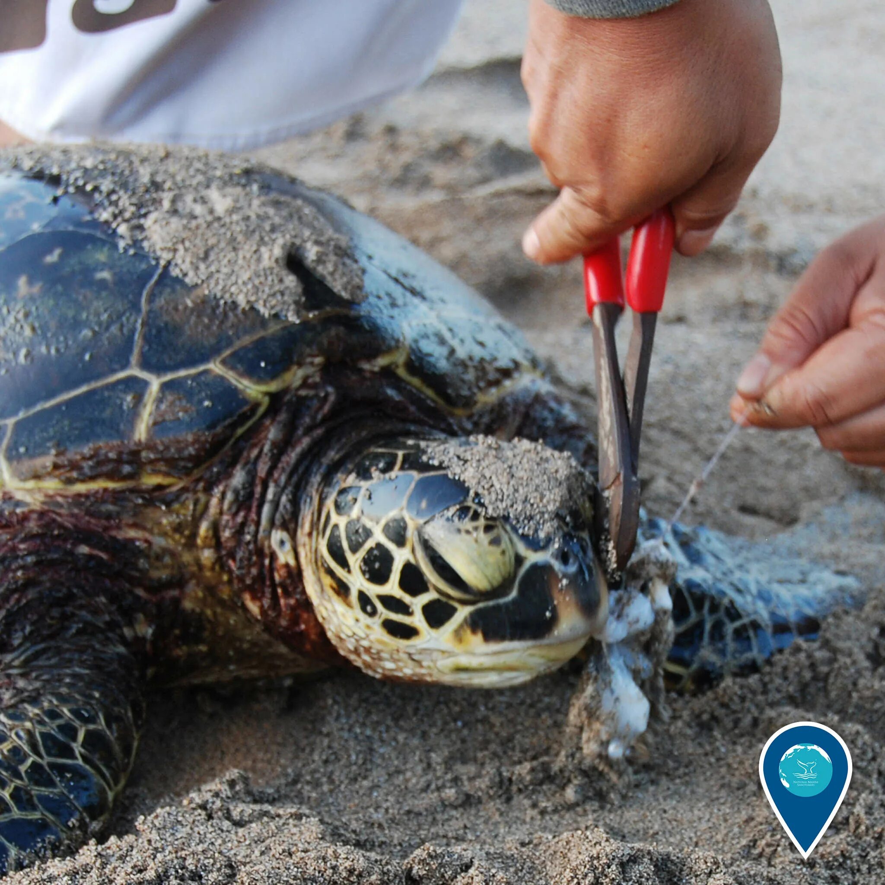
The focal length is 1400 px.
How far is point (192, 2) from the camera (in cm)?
86.6
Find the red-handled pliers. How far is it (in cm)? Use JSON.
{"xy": [635, 371], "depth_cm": 62.9}
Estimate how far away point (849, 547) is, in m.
0.83
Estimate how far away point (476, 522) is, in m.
0.59
